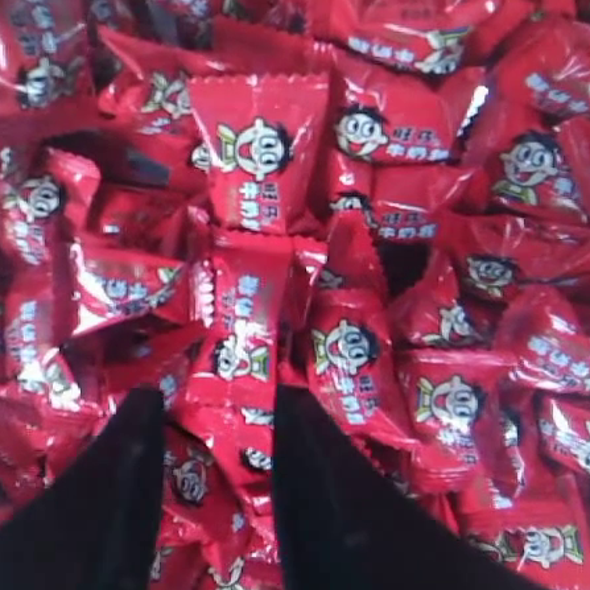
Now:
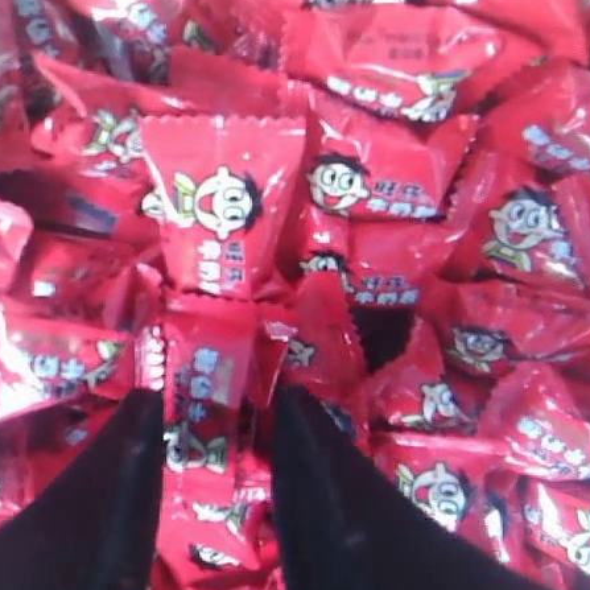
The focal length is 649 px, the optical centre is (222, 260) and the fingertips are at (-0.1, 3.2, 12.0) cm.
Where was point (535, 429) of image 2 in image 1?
[543, 346]
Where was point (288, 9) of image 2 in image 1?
out of view
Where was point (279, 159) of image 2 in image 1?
[307, 110]
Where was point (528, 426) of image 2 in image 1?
[537, 344]
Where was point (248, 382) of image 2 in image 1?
[285, 302]
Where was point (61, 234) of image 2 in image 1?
[124, 185]
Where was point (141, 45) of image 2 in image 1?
[187, 18]
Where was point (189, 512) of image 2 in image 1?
[238, 415]
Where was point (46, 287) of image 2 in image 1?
[113, 228]
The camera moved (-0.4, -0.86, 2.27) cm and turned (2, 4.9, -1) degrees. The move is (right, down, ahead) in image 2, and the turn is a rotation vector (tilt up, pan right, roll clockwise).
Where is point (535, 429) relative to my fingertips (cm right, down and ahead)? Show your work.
Same point in image 1: (543, 346)
Lens distortion: small
Without the rotation = (543, 346) rotated by (-2, -4.9, 1) degrees = (476, 370)
Shift in x = 476 - 535 = -59 px
Pixels from centre = 476 - 222 = 254 px
Depth = (focal length * move right - pixels from centre * move ahead) / shift = (649 * (-0.4) - 254 * 2.27) / (-59) = (-259.6 - 576.58) / (-59) = -836.18 / (-59) = 14.2 cm
Right of the camera = (x - centre x) * depth / focal length = (535 - 222) * 14.2 / 649 = 6.8 cm
Down from the camera = (y - centre y) * depth / focal length = (429 - 260) * 14.2 / 649 = 3.7 cm
From the fingertips = (right, down, depth) - fingertips = (6.8, 3.7, 14.2) - (-0.1, 3.2, 12.0) = (6.9, 0.5, 2.2) cm
Would the fingertips close on that exact spot? no
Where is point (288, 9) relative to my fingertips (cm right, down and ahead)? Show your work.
Same point in image 1: out of view, so can't triangulate
Depth by eye: about 11.8 cm
Right of the camera = (x - centre x) * depth / focal length = (288 - 222) * 11.8 / 649 = 1.2 cm
Down from the camera = (y - centre y) * depth / focal length = (9 - 260) * 11.8 / 649 = -4.6 cm
From the fingertips = (right, down, depth) - fingertips = (1.2, -4.6, 11.8) - (-0.1, 3.2, 12.0) = (1.3, -7.8, -0.2) cm
Would the fingertips close on that exact spot? no
